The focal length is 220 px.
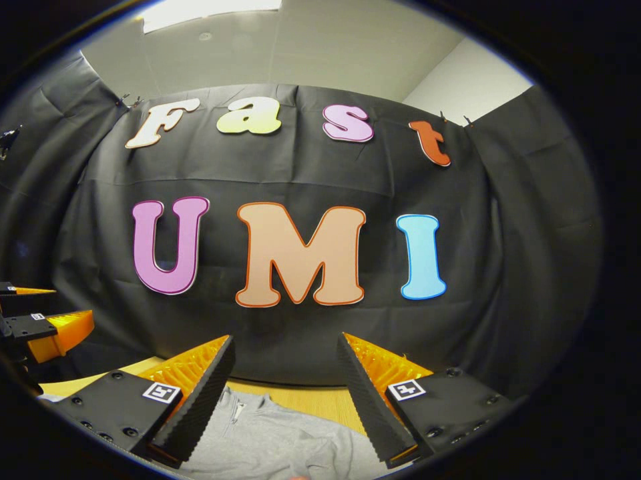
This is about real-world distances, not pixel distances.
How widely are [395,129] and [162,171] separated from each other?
3.090 ft

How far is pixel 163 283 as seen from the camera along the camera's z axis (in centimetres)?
50.6

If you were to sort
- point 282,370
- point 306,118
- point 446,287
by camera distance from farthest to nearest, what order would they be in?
point 306,118 → point 446,287 → point 282,370

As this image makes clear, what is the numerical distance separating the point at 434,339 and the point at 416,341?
74mm

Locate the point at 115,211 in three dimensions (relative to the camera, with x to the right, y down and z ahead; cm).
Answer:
(-65.2, -11.4, 45.2)

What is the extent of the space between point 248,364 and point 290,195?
1.996 ft

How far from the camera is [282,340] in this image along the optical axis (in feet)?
1.802

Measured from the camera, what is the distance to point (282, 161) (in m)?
0.656

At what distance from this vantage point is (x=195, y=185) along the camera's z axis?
0.585 metres

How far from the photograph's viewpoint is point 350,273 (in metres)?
0.605

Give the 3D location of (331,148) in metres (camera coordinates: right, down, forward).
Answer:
(0.050, -0.369, 0.703)

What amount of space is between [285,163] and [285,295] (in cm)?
47.0

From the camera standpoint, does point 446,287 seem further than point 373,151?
No

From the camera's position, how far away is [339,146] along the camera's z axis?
27.96 inches

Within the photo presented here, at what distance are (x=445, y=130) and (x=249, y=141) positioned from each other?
3.284ft

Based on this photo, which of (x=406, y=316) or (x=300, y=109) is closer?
(x=406, y=316)

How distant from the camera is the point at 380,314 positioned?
0.587 m

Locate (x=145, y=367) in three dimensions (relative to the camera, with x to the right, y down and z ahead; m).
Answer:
(-0.558, 0.495, 0.407)

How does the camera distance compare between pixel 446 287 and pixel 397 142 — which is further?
pixel 397 142

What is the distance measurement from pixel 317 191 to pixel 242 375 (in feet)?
2.338

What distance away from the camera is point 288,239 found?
59.5 cm

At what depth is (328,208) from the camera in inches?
25.30

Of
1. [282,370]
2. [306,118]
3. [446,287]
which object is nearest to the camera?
[282,370]
